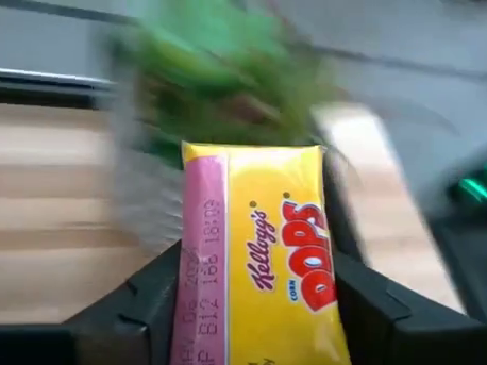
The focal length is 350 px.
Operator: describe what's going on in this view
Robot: A yellow Kellogg's Corn Pops package with a pink side strip is held up close to the camera between dark gripper fingers. The background is blurry, with a light wooden surface, a clear plastic bag with something green in it, and grey areas.
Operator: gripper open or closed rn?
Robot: Closed around an item
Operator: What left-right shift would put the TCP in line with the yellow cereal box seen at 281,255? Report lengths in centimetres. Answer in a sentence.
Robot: The side offset from the fingertips to the yellow cereal box seen at 281,255 works out to 0.3 cm right.
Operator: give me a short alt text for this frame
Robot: A gripper holding a yellow Kellogg's Corn Pops package in front of a blurred background.
